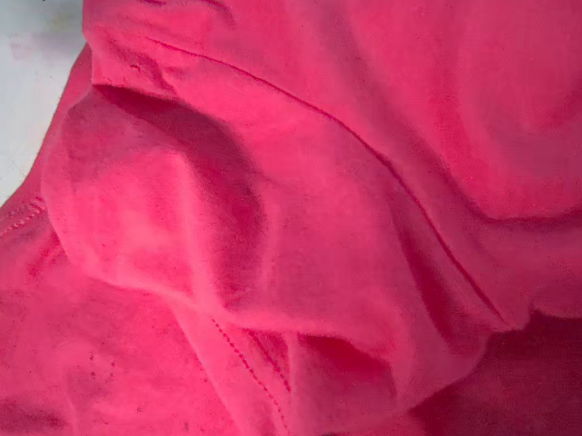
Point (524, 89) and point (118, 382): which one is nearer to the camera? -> Point (524, 89)
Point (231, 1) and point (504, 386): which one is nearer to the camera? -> Point (504, 386)
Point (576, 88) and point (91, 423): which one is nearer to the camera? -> Point (576, 88)
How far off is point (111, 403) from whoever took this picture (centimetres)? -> About 16.5 cm
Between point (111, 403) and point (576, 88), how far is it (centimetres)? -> About 20.3 cm
